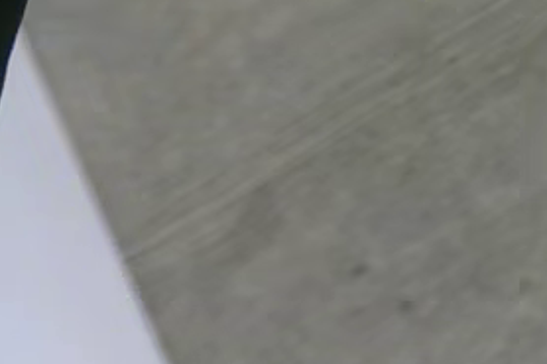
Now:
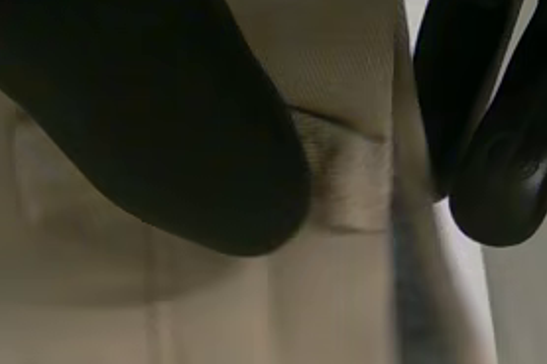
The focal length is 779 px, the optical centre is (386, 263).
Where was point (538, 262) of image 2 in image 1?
[228, 339]
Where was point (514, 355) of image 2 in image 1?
out of view
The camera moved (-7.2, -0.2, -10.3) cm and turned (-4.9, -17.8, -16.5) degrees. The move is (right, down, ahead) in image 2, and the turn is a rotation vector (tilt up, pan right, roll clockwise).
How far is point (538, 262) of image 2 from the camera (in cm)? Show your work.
Same point in image 1: (228, 339)
Lens distortion: small
Corrected for the turn = (228, 339) rotated by (4.9, 17.8, 16.5) degrees = (464, 259)
Parallax in x = 464 - 538 = -74 px
Pixels from centre = 464 - 386 = 78 px
Depth = (focal length * move right - pixels from centre * move ahead) / parallax = (779 * (-7.2) - 78 * (-10.3)) / (-74) = (-5608.8 - (-803.4)) / (-74) = -4805.4 / (-74) = 64.9 cm
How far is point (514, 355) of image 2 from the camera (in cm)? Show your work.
Same point in image 1: out of view, so can't triangulate
Depth ~ 64.6 cm
